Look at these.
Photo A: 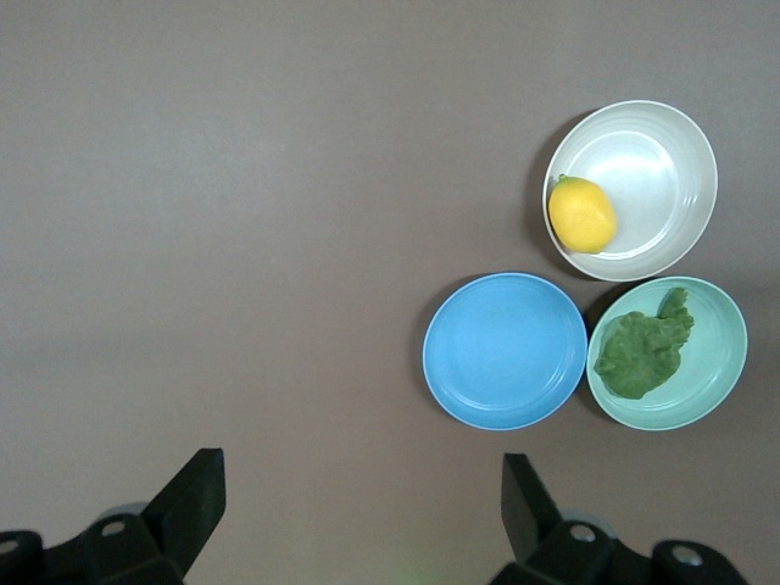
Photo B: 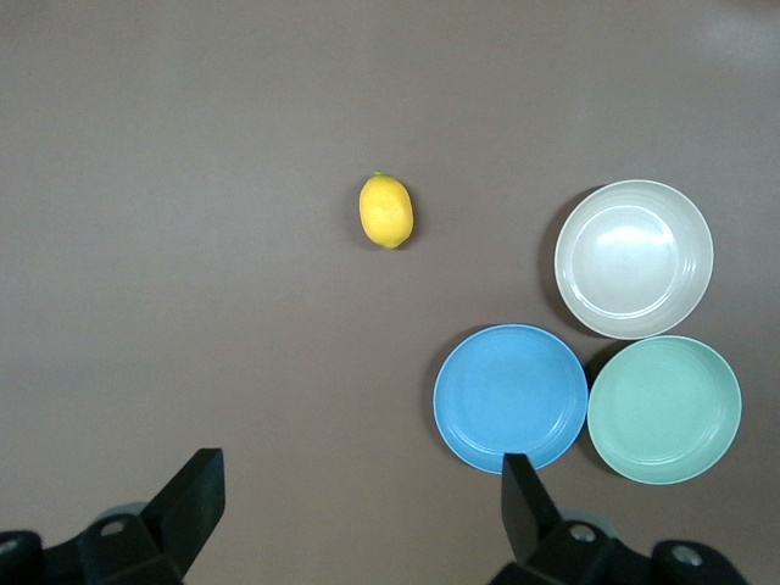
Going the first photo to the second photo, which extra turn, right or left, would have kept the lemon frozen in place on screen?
Left
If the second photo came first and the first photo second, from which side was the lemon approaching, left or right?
Left
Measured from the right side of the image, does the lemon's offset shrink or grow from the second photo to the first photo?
Shrink
